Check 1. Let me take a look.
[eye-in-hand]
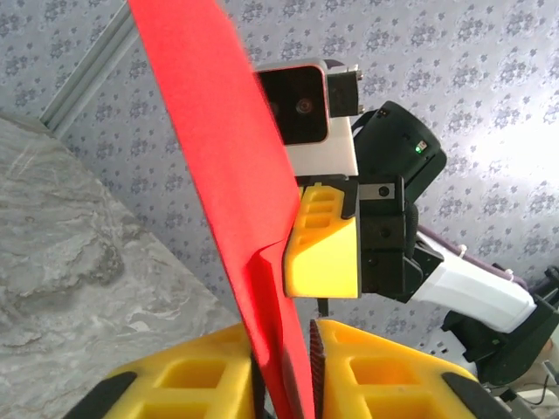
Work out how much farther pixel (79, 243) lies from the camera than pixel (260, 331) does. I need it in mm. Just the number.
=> 490
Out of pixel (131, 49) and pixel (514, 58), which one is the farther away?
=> pixel (131, 49)
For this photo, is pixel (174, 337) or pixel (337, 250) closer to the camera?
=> pixel (337, 250)
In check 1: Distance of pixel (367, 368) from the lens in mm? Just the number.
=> 69
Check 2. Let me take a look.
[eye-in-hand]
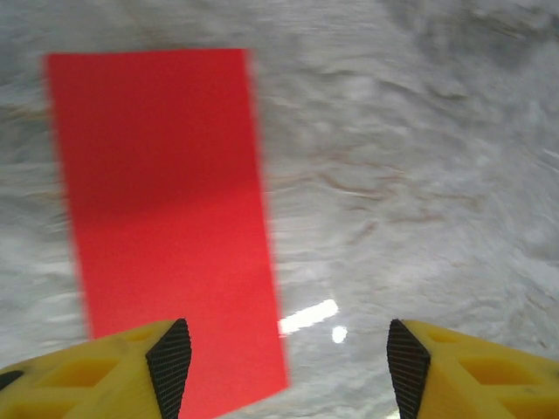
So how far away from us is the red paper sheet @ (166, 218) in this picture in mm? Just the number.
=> 175
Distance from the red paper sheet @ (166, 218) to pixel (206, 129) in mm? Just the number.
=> 51
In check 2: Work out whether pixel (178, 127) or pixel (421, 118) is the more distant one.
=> pixel (421, 118)
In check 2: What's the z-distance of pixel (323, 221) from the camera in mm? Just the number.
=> 211
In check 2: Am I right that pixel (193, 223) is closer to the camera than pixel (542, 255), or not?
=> yes
